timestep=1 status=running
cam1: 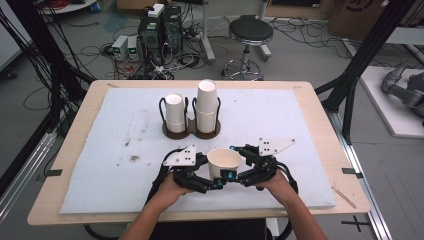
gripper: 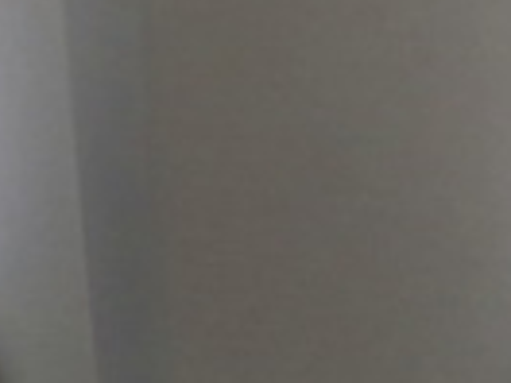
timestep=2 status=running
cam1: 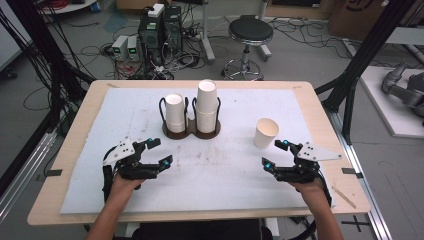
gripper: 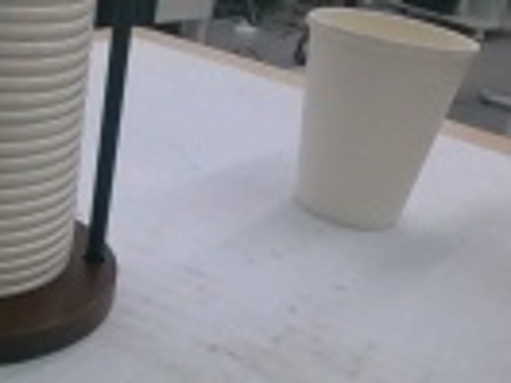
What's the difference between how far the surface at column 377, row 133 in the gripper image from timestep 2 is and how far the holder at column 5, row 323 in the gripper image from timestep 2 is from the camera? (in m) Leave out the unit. 0.131
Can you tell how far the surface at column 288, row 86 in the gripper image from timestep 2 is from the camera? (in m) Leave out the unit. 0.632
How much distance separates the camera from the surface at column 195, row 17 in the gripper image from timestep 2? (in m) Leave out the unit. 2.865
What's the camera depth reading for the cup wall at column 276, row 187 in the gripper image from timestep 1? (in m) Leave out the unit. 0.059
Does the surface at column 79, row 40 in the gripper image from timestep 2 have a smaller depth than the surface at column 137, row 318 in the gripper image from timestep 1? no
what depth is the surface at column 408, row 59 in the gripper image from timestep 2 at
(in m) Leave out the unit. 0.372
